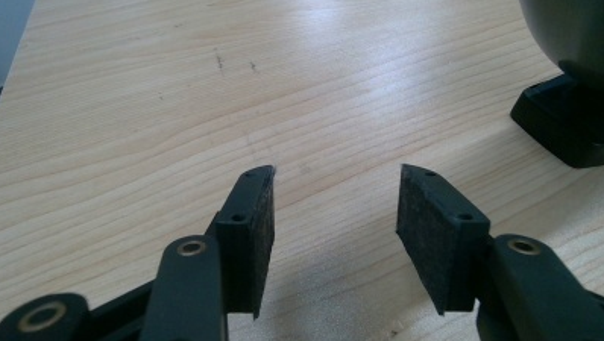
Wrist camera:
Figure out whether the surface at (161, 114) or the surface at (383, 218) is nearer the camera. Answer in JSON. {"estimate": "surface at (383, 218)"}
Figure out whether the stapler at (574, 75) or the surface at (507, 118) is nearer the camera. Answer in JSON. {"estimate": "stapler at (574, 75)"}
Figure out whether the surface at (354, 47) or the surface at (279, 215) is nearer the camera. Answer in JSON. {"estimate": "surface at (279, 215)"}
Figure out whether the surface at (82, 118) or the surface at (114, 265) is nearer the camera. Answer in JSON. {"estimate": "surface at (114, 265)"}
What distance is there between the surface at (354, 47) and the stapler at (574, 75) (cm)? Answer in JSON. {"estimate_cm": 13.1}
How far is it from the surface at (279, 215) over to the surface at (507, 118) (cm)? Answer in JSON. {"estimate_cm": 13.0}
